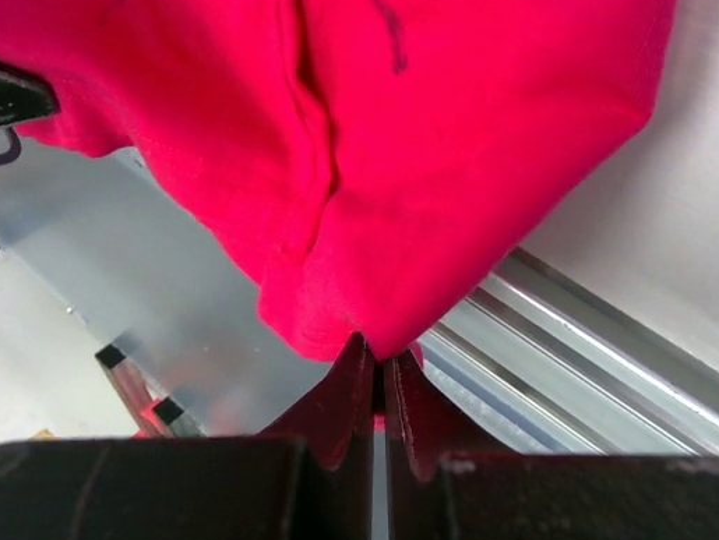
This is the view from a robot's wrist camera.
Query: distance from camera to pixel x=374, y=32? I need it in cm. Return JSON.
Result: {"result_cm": 13.4}
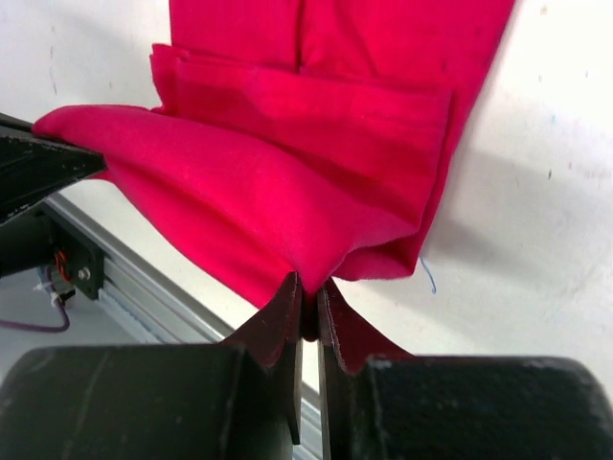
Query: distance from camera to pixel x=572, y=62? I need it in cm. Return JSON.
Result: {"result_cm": 15.4}
